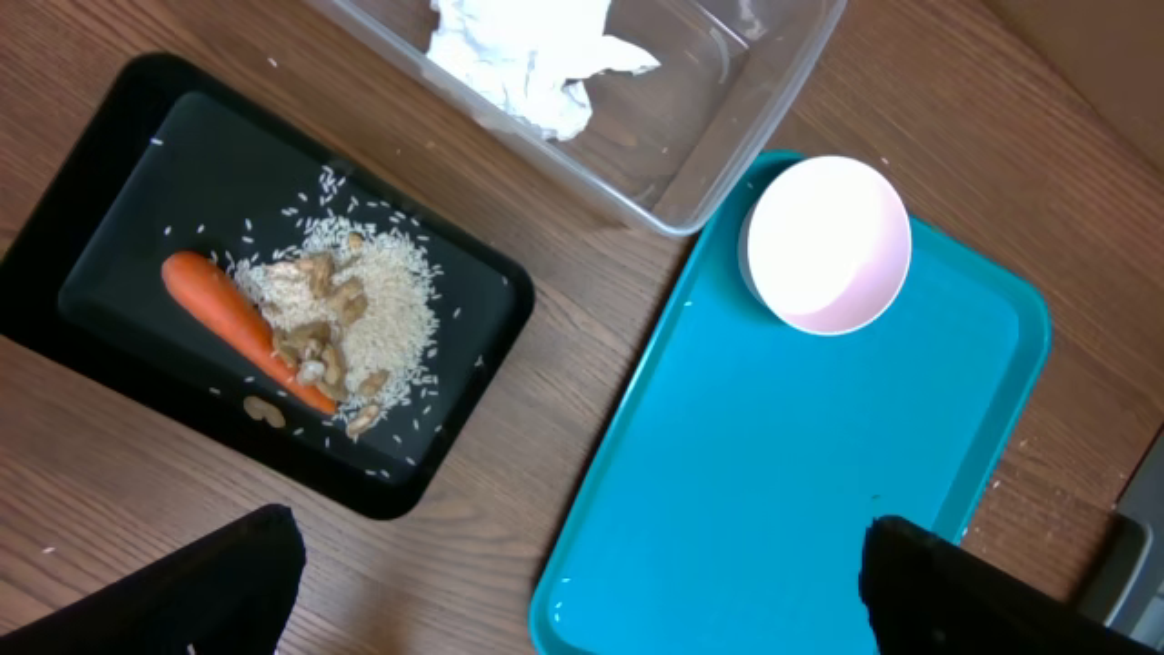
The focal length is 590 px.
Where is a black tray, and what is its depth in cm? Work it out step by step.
Position in the image: (188, 161)
Endpoints: (184, 422), (343, 161)
Size in the image = √((343 - 184)² + (422 - 161)²) = 306 px
Actual size ≈ 19.8 cm
Distance = focal length × actual size / size in the image = 590 × 19.8 / 306 = 38.2 cm
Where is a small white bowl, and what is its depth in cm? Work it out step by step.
Position in the image: (826, 242)
Endpoints: (768, 306), (890, 183)
Size in the image = √((890 - 768)² + (306 - 183)²) = 173 px
Actual size ≈ 11.5 cm
Distance = focal length × actual size / size in the image = 590 × 11.5 / 173 = 39.2 cm
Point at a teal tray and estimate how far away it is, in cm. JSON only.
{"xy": [790, 433], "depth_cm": 45.5}
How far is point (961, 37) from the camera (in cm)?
45.5
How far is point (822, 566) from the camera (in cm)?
46.9
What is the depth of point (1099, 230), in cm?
49.0
